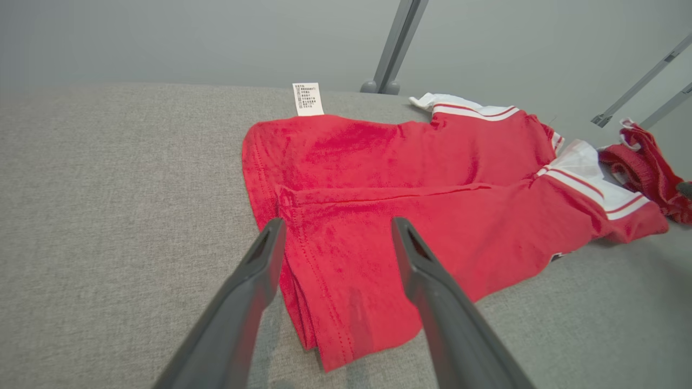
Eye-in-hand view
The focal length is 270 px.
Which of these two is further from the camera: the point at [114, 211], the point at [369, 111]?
The point at [369, 111]

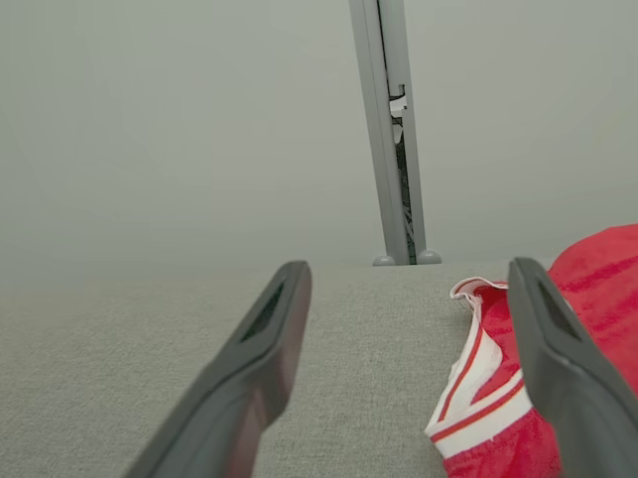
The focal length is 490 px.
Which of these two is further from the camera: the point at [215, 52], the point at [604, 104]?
The point at [215, 52]

